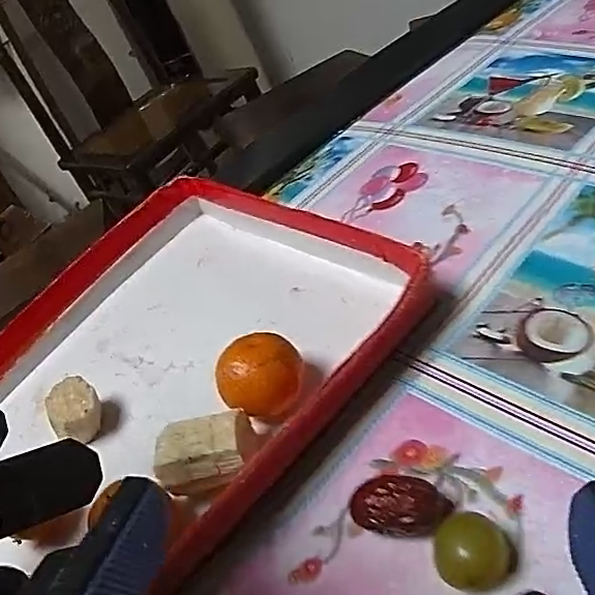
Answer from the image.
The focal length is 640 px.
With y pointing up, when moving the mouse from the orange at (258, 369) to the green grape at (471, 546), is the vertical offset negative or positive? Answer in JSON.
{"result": "negative"}
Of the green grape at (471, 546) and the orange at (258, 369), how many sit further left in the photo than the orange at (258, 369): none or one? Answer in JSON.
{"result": "none"}
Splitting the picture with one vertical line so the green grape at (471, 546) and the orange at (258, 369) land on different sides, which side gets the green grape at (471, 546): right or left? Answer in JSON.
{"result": "right"}
